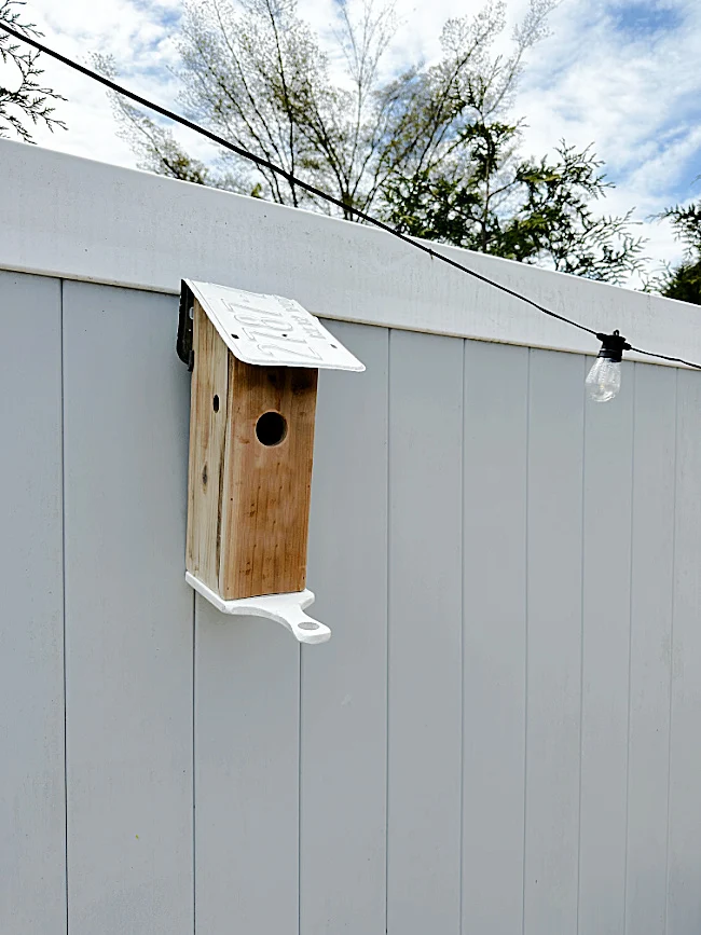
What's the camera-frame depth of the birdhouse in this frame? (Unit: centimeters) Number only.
104.4
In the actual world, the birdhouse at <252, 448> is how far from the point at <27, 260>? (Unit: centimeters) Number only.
33.2
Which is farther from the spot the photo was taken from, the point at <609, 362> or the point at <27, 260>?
point at <609, 362>
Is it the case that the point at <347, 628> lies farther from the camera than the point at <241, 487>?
Yes.
